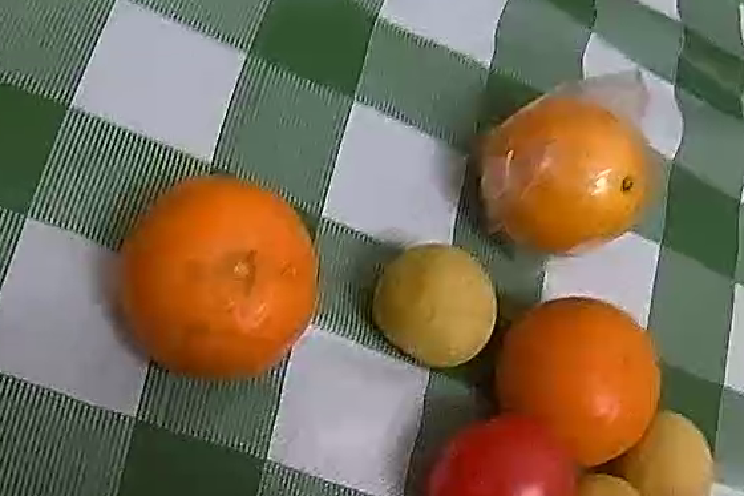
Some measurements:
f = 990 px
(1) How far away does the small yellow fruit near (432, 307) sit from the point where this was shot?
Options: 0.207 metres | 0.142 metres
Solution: 0.207 metres
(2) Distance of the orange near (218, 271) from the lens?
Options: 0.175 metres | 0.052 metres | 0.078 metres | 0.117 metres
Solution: 0.175 metres
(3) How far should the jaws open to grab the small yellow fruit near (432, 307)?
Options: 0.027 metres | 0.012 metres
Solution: 0.027 metres
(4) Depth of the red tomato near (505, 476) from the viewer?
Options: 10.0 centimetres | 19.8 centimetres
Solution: 19.8 centimetres
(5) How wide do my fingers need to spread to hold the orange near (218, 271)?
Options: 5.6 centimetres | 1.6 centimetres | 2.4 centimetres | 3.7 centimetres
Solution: 3.7 centimetres
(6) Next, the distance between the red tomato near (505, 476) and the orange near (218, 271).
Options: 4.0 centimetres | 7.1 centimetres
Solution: 7.1 centimetres
